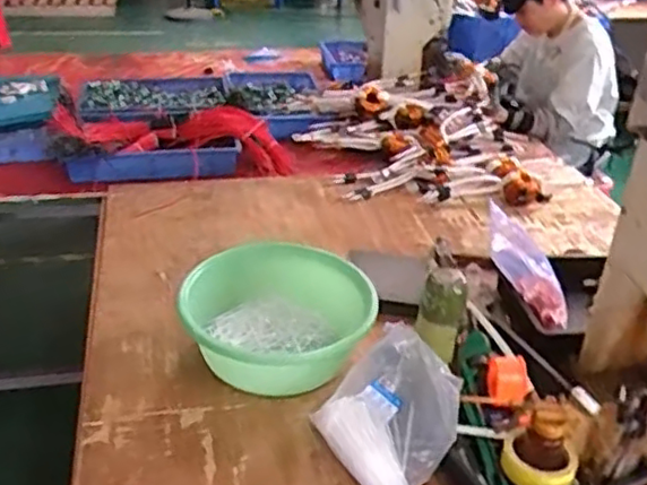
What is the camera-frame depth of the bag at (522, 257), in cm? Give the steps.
Edges: (488, 216), (568, 319)
Actual span parallel to the image plane ≈ 23.5 cm
Span in pixels = √((568 - 488)² + (319 - 216)²) = 130 px
Focal length ≈ 730 px
Depth = focal length · actual span / span in pixels = 730 · 23.5 / 130 = 132.0 cm
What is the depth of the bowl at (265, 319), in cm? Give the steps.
Edges: (176, 304), (379, 304)
Actual span parallel to the image plane ≈ 33.1 cm
Span in pixels = 379 - 176 = 203 px
Depth = focal length · actual span / span in pixels = 730 · 33.1 / 203 = 119.0 cm
